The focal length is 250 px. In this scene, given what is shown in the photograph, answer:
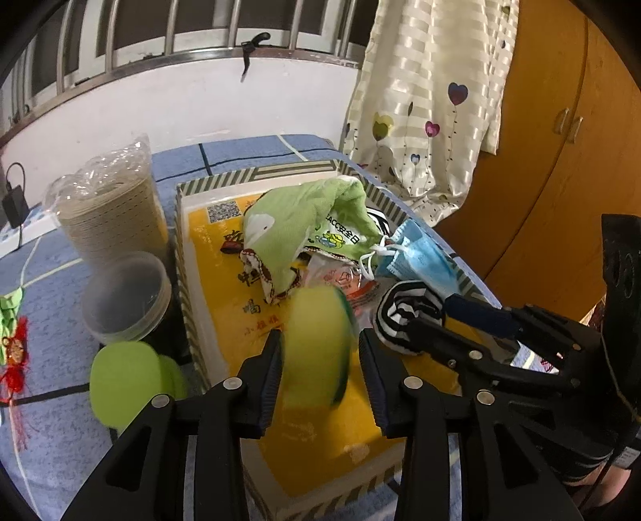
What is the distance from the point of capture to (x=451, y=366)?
4.23 inches

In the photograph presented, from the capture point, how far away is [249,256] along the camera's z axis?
5.42 inches

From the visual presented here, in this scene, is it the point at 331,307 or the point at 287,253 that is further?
the point at 287,253

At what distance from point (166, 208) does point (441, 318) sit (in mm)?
325

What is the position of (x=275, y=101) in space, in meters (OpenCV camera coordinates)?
(-0.106, -0.406, 0.481)

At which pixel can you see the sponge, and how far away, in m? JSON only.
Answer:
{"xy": [317, 345], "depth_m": 0.095}

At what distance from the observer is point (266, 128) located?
1.711 feet

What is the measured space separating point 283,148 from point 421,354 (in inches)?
16.46

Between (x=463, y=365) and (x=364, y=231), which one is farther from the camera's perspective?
(x=364, y=231)

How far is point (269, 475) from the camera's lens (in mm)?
110

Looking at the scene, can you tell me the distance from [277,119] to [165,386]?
0.61m

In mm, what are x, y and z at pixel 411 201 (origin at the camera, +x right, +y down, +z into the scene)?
(283, -220, 709)

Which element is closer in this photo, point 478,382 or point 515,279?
point 478,382

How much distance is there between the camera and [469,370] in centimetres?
9.4

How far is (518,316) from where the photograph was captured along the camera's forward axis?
125mm

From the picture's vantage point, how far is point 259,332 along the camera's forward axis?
6.95 inches

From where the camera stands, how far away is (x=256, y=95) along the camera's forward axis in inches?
17.63

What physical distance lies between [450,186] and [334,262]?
0.58 metres
